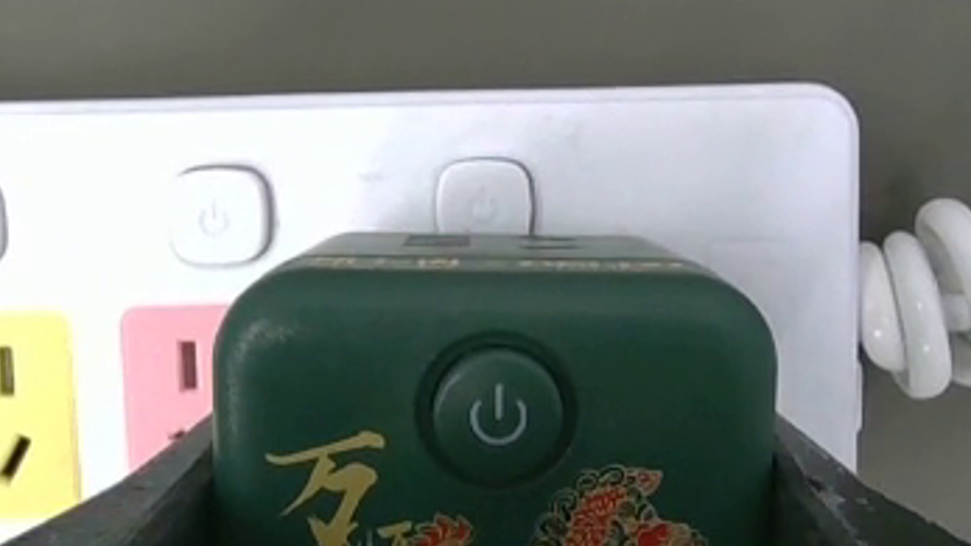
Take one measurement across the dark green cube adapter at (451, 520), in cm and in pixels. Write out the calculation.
Physical size ≈ 5.5 cm
Opposite edges: (222, 520), (765, 520)
Apparent size = 765 − 222 = 543 px
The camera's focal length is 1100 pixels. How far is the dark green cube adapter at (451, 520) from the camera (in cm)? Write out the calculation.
Depth = focal length × physical size / apparent size = 1100 × 5.5 / 543 = 11.1 cm
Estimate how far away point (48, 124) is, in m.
0.172
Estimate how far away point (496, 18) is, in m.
0.199
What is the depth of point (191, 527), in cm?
10.8
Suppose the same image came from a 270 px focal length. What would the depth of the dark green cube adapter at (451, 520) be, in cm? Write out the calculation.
Depth = focal length × physical size / apparent size = 270 × 5.5 / 543 = 2.7 cm
